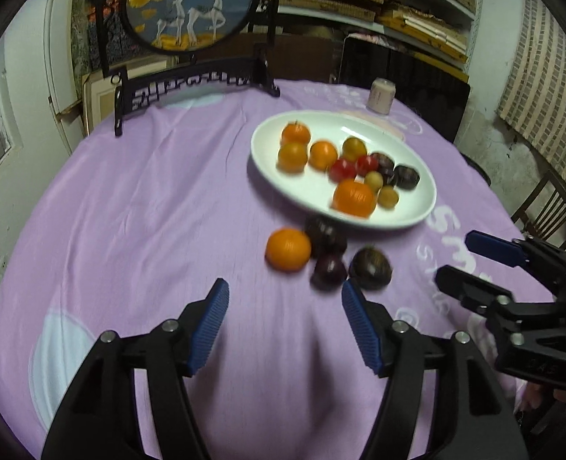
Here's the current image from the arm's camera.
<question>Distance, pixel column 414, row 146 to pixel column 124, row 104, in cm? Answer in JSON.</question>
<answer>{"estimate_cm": 62.6}</answer>
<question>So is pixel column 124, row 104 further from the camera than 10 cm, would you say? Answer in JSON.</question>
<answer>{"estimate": true}</answer>
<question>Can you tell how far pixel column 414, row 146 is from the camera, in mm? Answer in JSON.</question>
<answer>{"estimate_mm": 384}</answer>
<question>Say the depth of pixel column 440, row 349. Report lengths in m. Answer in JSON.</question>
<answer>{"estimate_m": 0.063}</answer>
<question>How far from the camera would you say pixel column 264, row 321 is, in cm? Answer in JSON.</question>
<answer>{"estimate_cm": 16.5}</answer>
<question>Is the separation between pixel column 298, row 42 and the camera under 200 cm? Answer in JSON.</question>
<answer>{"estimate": true}</answer>
